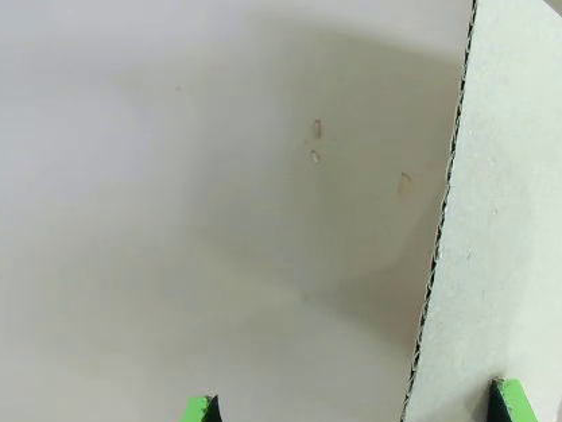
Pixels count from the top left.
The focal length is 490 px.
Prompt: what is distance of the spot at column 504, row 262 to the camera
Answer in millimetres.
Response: 122

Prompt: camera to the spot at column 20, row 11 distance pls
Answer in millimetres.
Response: 228

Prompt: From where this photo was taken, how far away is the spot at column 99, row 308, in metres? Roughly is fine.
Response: 0.26

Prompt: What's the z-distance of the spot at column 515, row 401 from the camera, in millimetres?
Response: 118

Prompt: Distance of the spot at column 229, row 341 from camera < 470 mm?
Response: yes

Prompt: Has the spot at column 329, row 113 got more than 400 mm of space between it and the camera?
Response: no

